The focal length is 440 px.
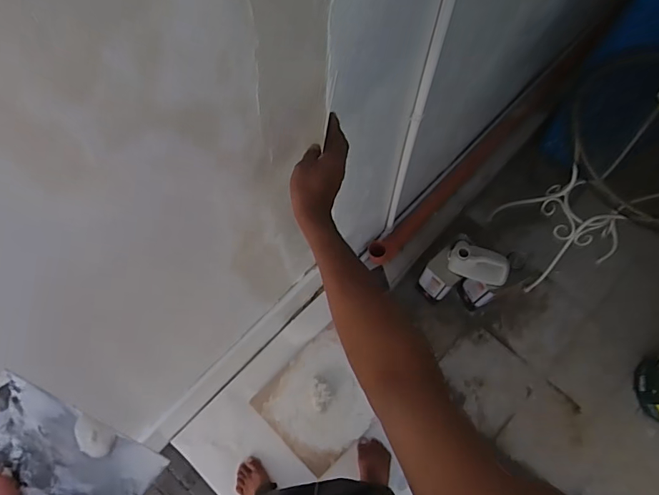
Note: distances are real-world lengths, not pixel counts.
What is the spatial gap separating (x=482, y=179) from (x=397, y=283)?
1.652ft

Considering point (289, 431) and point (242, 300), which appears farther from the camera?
point (289, 431)

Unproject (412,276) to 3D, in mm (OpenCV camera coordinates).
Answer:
(293, 108, 1536)

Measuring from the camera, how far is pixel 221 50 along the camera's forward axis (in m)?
0.455

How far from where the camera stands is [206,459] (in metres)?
1.292

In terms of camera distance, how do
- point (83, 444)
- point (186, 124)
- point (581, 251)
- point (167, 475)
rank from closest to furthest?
point (83, 444) < point (186, 124) < point (167, 475) < point (581, 251)

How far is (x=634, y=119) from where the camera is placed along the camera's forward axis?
48.29 inches

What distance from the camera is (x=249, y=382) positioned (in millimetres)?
1382

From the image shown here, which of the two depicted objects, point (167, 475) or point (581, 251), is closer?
point (167, 475)

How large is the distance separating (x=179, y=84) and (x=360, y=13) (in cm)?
26.2

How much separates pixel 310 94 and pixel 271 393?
1021 mm

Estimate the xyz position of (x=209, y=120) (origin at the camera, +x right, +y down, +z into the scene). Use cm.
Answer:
(-13.1, -13.5, 50.4)

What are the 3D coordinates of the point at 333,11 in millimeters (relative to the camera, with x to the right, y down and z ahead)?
(5, -269, 546)

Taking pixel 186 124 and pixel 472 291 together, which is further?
pixel 472 291

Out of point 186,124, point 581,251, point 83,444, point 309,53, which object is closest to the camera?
point 83,444

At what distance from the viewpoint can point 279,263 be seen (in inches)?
39.37

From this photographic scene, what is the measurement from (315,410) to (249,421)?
0.687 feet

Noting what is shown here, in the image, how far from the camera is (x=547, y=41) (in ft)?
4.878

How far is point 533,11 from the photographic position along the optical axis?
3.882 ft

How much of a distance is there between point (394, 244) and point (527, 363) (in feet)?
2.012

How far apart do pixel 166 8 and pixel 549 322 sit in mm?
1488

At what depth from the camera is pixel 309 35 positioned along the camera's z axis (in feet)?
1.785

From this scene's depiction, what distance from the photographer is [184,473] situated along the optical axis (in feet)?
4.196
